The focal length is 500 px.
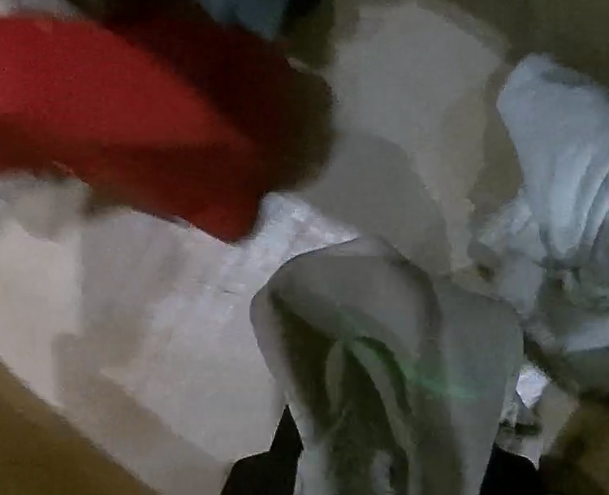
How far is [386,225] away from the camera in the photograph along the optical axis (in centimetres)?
18.3

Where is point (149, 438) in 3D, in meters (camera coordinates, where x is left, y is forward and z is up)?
(0.064, 0.185, -0.074)

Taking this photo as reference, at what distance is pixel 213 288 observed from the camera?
0.611ft

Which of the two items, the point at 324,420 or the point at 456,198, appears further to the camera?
the point at 456,198

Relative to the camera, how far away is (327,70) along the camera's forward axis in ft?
0.621

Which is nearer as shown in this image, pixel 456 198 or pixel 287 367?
pixel 287 367

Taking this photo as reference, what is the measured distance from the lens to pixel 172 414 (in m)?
0.184

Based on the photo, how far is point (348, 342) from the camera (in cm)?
9.0

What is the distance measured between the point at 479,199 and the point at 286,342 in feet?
0.389

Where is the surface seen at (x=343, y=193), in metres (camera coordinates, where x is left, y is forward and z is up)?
(-0.014, 0.185, 0.020)

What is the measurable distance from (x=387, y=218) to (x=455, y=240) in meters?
0.026

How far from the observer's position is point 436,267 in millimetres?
180

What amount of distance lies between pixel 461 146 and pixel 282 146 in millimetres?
68

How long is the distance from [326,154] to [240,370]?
3.40 inches

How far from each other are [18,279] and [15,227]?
0.023 m

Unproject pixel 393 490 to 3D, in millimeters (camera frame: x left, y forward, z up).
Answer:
(-15, 83, -44)

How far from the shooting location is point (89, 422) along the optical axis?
188 millimetres

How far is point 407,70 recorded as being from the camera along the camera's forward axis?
7.35 inches

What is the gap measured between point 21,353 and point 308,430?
0.555 ft

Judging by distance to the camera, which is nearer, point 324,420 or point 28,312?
point 324,420

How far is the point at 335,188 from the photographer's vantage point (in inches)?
7.30
